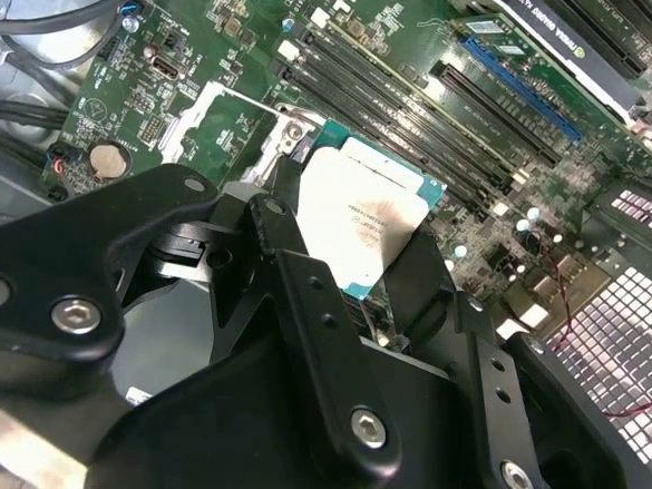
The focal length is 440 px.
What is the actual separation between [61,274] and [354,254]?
0.10 metres

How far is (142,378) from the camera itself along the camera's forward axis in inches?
7.98

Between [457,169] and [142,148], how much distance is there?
0.18 meters

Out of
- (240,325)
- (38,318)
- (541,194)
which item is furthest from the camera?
(541,194)

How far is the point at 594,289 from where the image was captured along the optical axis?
10.51 inches

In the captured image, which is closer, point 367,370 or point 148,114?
point 367,370

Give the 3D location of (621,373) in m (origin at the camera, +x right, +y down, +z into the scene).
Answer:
(0.153, 0.067, 0.229)

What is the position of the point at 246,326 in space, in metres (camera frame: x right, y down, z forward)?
(-0.017, 0.018, 0.096)

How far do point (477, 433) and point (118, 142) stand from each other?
0.24m

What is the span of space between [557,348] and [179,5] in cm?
28.9

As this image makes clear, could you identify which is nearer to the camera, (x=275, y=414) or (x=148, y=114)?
(x=275, y=414)

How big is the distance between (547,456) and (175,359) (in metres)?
0.18

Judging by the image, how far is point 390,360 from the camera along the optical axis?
9.2 centimetres

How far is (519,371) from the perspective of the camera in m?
0.11

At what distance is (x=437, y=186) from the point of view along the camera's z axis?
14.6cm

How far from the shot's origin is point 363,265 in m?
0.16

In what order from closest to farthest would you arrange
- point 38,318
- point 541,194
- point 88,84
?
point 38,318, point 88,84, point 541,194

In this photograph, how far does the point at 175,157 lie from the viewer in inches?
8.21

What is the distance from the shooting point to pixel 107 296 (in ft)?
0.22

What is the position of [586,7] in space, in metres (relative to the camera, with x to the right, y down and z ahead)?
(0.134, -0.122, 0.223)

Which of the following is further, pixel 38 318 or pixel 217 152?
pixel 217 152

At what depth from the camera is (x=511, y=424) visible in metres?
0.08

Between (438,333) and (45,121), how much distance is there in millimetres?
252
